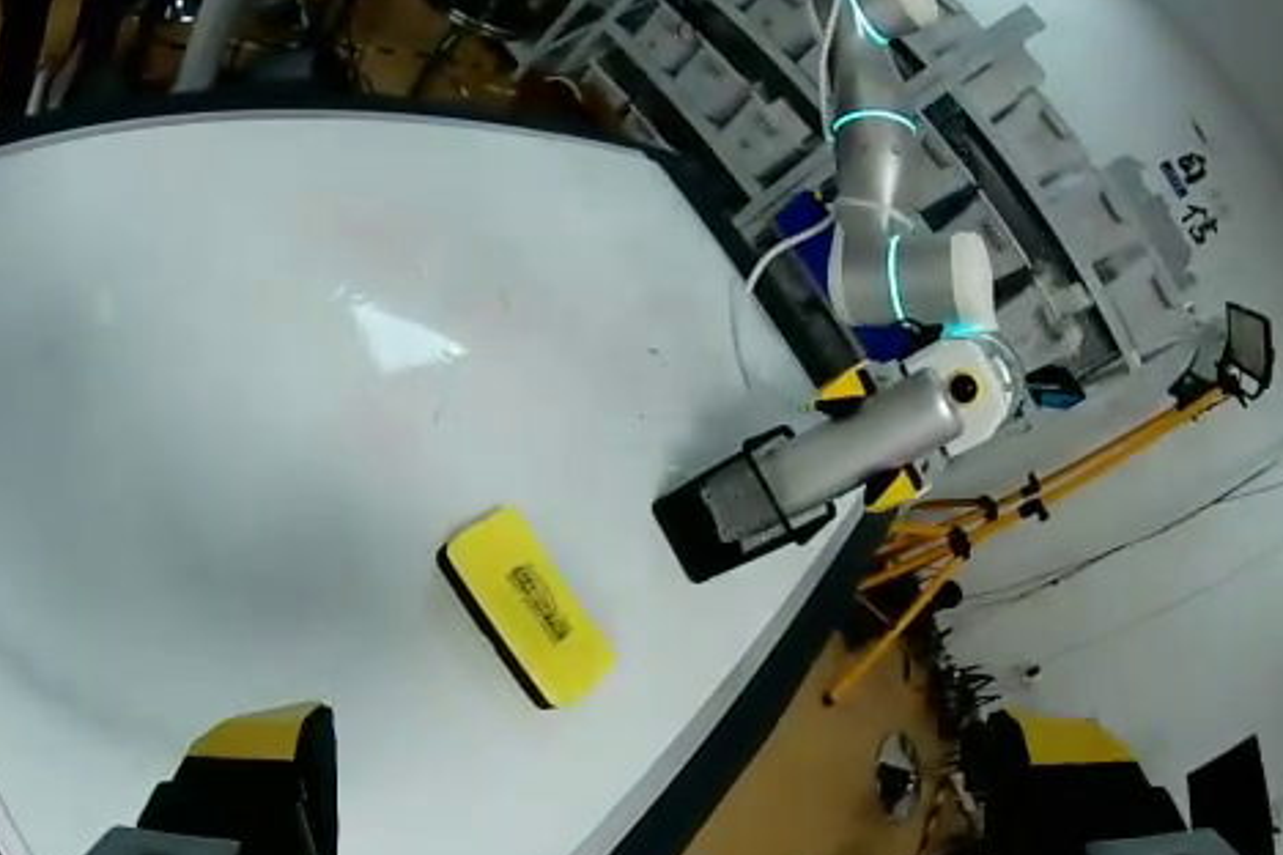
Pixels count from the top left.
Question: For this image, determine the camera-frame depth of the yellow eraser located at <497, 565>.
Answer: 29.5 cm

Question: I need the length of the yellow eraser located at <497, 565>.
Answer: 10.8 cm

